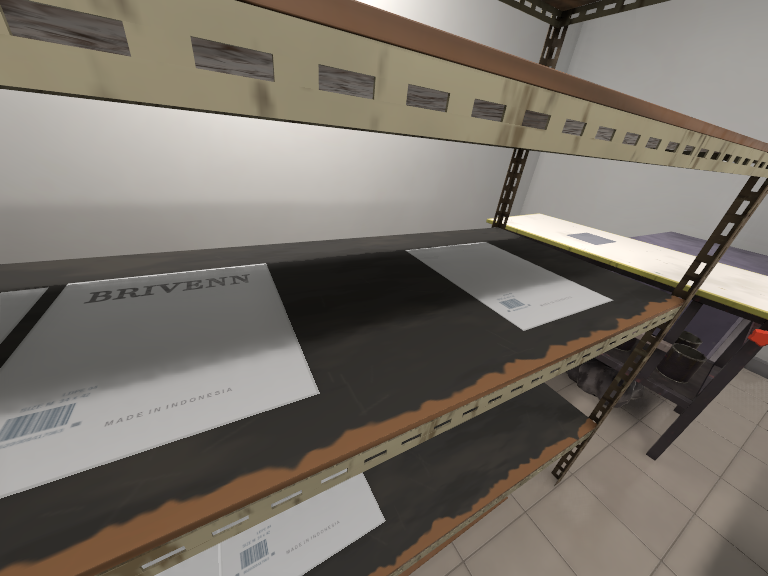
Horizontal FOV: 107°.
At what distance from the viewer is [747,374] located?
1.878 metres

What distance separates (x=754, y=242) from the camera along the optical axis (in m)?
1.827

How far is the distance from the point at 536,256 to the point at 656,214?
7.019ft

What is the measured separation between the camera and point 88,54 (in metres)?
0.099

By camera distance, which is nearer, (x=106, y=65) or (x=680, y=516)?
(x=106, y=65)

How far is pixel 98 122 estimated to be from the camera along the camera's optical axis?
54.38 inches

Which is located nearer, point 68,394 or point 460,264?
point 68,394

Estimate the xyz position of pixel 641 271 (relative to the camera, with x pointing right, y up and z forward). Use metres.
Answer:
(1.019, 0.065, 1.122)

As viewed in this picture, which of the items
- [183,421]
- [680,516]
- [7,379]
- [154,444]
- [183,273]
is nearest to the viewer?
[154,444]

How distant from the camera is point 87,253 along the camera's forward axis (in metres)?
1.588

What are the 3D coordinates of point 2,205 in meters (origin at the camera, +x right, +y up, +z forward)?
(-1.827, 0.395, 1.358)

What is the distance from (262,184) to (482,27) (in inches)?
76.48

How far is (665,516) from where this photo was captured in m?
1.065

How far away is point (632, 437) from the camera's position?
1356 millimetres

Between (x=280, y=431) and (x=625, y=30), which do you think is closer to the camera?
(x=280, y=431)

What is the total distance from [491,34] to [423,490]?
286.0cm

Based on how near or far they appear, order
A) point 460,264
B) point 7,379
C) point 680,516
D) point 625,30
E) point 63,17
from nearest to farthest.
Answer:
point 63,17 → point 7,379 → point 460,264 → point 680,516 → point 625,30

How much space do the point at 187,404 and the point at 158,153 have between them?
1.786m

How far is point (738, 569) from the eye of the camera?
94.4 cm

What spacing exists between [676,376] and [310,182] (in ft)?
7.323

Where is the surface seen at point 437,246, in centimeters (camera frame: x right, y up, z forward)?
(17.2, 13.3, 91.1)

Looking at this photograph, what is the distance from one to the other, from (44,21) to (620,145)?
17.83 inches

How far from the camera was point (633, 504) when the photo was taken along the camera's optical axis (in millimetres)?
1090
